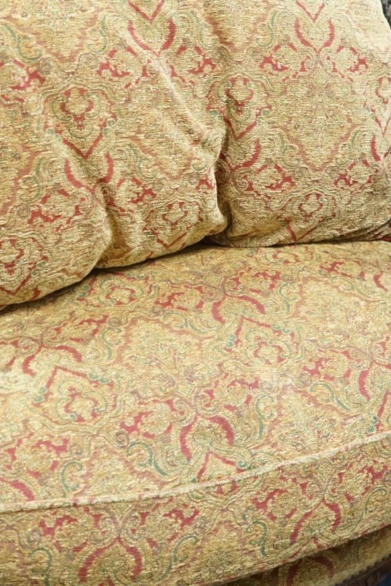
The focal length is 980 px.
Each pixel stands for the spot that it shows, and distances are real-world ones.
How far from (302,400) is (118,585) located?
24 centimetres

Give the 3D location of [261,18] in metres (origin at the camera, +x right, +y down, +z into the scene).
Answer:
(0.07, -0.29, 1.01)

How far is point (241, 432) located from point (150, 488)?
0.10 metres

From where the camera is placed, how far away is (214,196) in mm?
1045

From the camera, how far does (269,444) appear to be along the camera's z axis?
2.88 feet

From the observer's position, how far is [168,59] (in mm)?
983

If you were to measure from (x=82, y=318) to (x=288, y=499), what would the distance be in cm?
27

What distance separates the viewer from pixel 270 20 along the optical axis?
102 cm

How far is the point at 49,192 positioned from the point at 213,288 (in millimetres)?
214

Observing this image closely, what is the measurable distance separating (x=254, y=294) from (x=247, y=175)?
5.1 inches

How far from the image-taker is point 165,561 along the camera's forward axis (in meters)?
0.83

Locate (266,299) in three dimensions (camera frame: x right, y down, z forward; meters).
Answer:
(0.07, 0.01, 1.03)

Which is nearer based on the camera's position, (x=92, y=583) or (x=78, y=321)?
(x=92, y=583)

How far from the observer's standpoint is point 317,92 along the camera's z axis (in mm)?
1045

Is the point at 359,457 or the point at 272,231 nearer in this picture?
the point at 359,457

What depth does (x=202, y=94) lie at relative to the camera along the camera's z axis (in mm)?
1007

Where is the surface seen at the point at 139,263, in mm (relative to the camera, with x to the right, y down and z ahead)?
(-61, -33, 1074)

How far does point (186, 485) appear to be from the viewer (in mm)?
839

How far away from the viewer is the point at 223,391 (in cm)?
91

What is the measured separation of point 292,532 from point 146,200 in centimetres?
35
